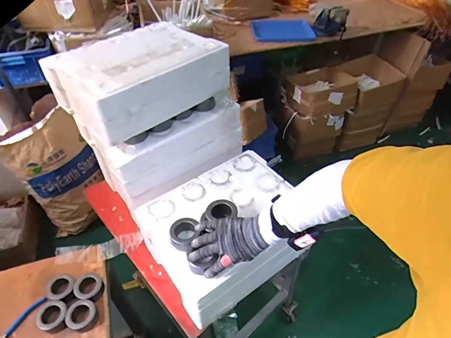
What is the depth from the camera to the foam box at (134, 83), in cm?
80.8
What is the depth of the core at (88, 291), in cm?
81.5
